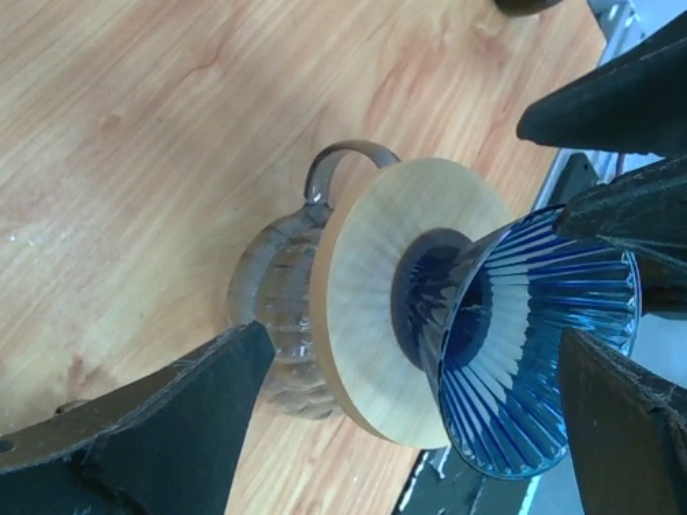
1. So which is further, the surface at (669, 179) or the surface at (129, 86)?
The surface at (129, 86), by depth.
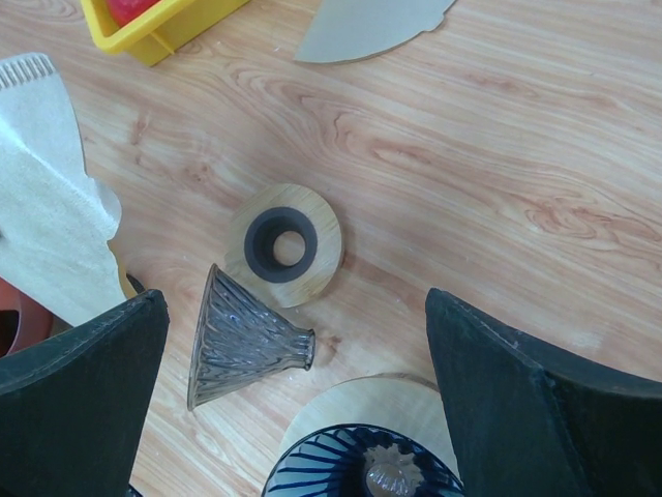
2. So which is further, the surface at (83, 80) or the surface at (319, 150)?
The surface at (83, 80), by depth.
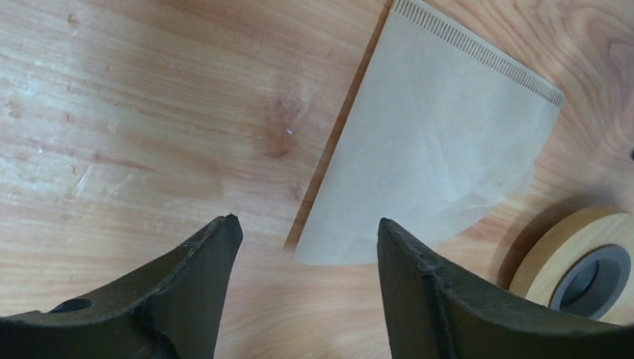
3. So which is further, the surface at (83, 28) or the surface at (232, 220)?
The surface at (232, 220), by depth.
